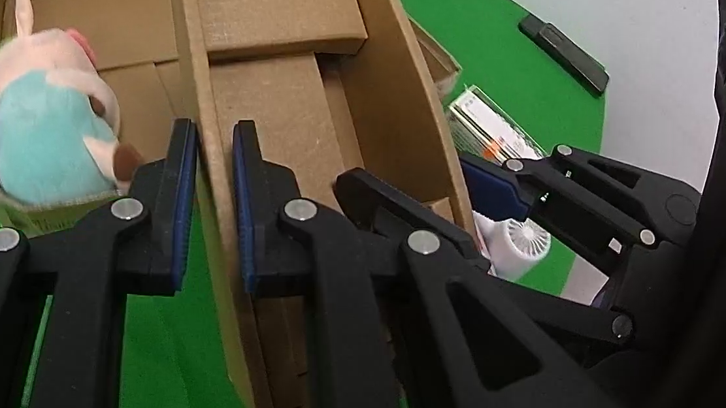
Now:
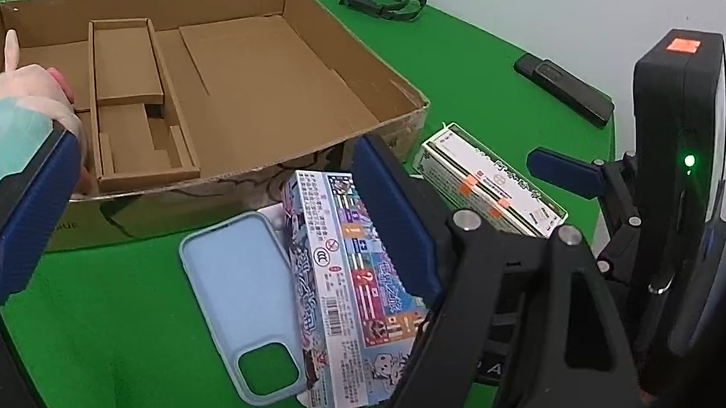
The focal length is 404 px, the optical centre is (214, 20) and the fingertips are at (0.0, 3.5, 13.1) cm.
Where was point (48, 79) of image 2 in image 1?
[72, 44]
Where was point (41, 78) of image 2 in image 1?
[65, 45]
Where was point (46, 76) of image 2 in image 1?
[69, 41]
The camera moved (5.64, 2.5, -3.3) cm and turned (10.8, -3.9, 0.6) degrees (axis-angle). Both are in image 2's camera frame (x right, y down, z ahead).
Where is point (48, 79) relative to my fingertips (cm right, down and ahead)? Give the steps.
Same point in image 1: (72, 44)
Lens distortion: too large to triangulate
Depth ≈ 32.8 cm
Right of the camera ≈ -14.4 cm
Down from the camera ≈ 5.1 cm
From the fingertips = (right, down, depth) - fingertips = (-14.4, 5.1, 32.8) - (0.0, 3.5, 13.1) = (-14.4, 1.6, 19.7) cm
Is that point where the fingertips would close? no
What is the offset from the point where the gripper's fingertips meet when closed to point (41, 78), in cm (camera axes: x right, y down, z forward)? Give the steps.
Same point in image 1: (65, 45)
Lens distortion: too large to triangulate
Depth ≈ 31.9 cm
Right of the camera ≈ -14.7 cm
Down from the camera ≈ 4.9 cm
From the fingertips = (right, down, depth) - fingertips = (-14.7, 4.9, 31.9) - (0.0, 3.5, 13.1) = (-14.7, 1.4, 18.8) cm
Is that point where the fingertips would close? no
